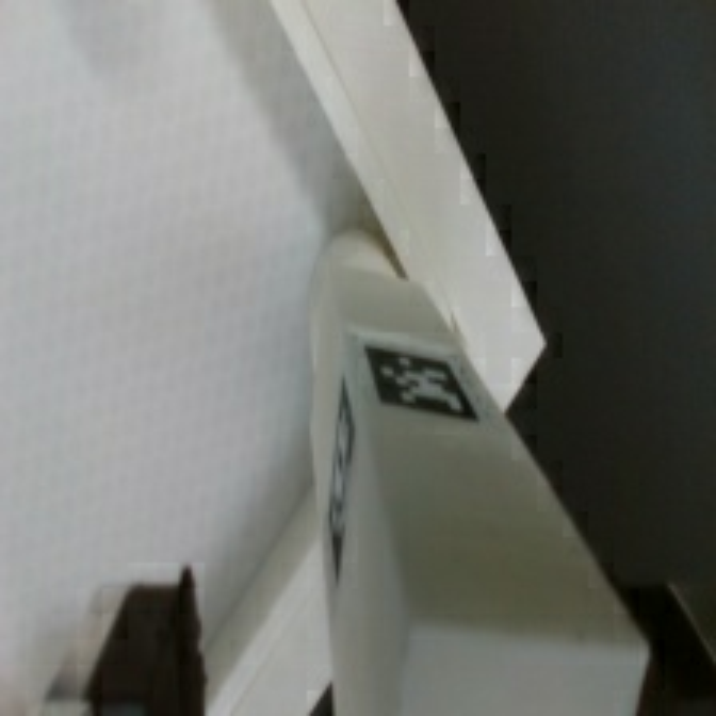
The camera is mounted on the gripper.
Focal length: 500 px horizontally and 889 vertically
Report the depth value at point [624, 449]. [millimeters] Roughly is fine. Reply in plain English.
Roughly 225 millimeters from the viewpoint.
Let me know whether point [497, 519] is farther from the camera than 40 millimeters. Write 1 for yes and 0 for no.
1
how about point [381, 350], is it farther than 60 millimeters from the camera
Write 1 for yes and 0 for no.
1
what depth is point [500, 497] at
[millimeters] Roughly is fine. Reply in plain English.
It's roughly 80 millimeters from the lens.
Camera-wise, point [698, 298] or point [298, 231], which is closer? Reply in plain English.
Point [298, 231] is nearer.
Give the depth of point [228, 330] relative to the camera. [millimeters] Roughly is fine. Reply in plain English.
Looks like 188 millimeters.
